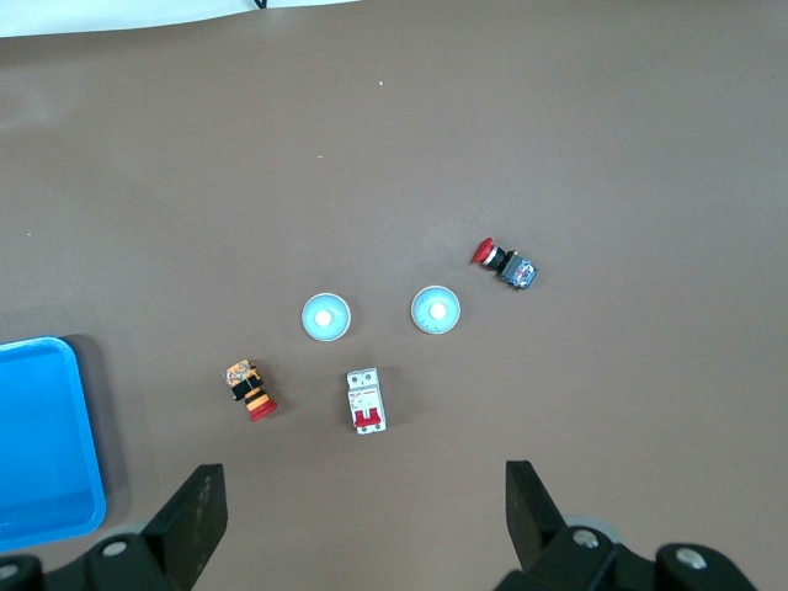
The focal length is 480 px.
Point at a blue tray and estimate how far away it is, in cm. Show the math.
Position in the image: (53, 501)
Edges: (52, 337), (52, 541)
Size in the image = 541 - 337 = 204 px
True size ≈ 26.5 cm
Distance = focal length * true size / size in the image = 480 * 26.5 / 204 = 62.4 cm
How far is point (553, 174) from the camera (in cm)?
63.7
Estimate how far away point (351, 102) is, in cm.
63.5
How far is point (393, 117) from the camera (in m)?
0.635
